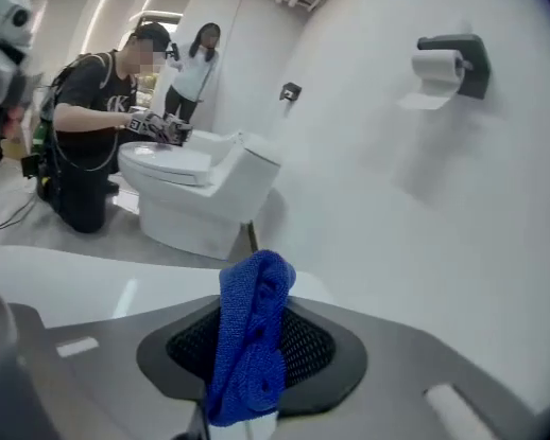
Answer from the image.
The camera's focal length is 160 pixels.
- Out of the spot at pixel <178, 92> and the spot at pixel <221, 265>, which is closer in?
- The spot at pixel <221, 265>.
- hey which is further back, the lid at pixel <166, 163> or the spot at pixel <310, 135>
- The spot at pixel <310, 135>.
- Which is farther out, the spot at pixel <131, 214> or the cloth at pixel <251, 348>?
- The spot at pixel <131, 214>.
